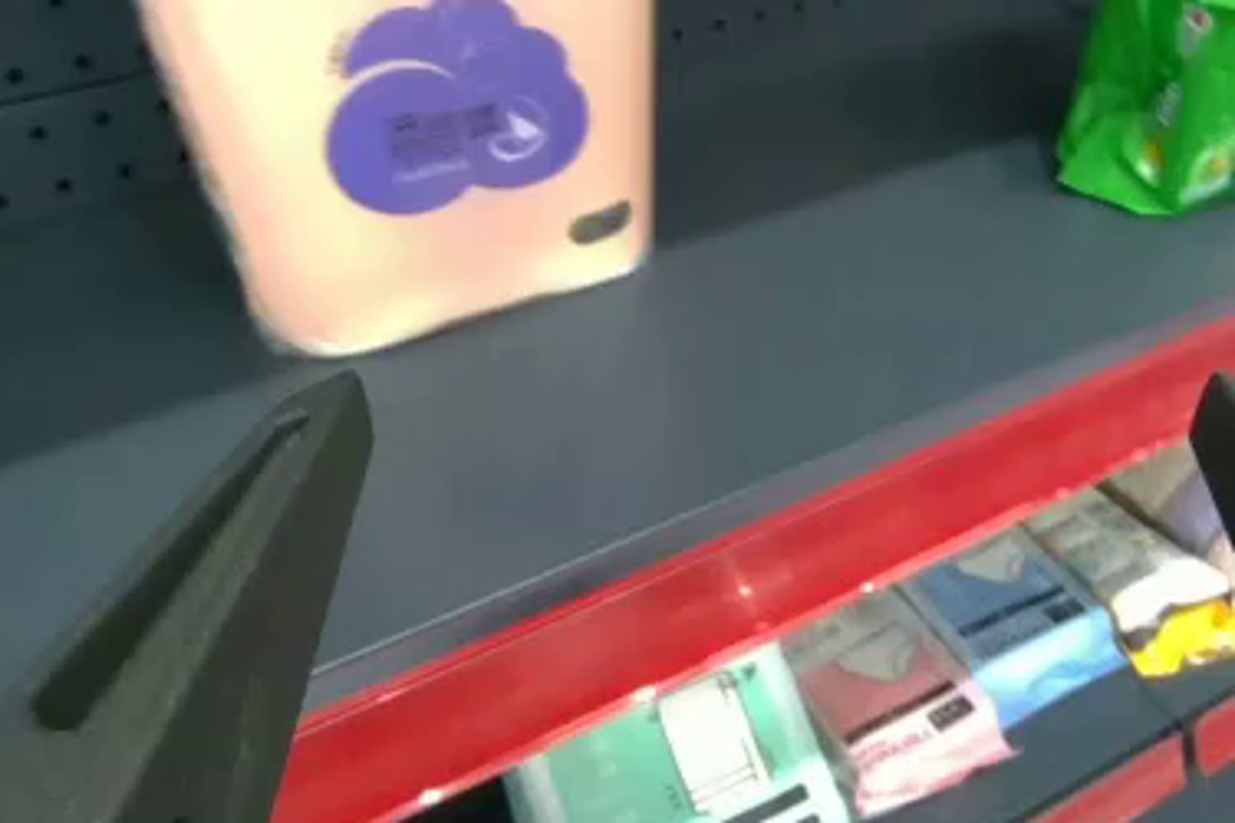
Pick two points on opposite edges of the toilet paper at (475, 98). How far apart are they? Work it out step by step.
True size: about 15.8 cm
Edge pixels: (172, 98), (650, 98)
Apparent size = 650 - 172 = 478 px
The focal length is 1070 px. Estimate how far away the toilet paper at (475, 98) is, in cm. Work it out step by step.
Depth = focal length * true size / apparent size = 1070 * 15.8 / 478 = 35.4 cm
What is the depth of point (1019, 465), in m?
0.38
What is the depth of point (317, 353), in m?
0.40
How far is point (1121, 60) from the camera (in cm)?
43.0
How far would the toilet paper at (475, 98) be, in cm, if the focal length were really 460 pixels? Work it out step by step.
Depth = focal length * true size / apparent size = 460 * 15.8 / 478 = 15.2 cm
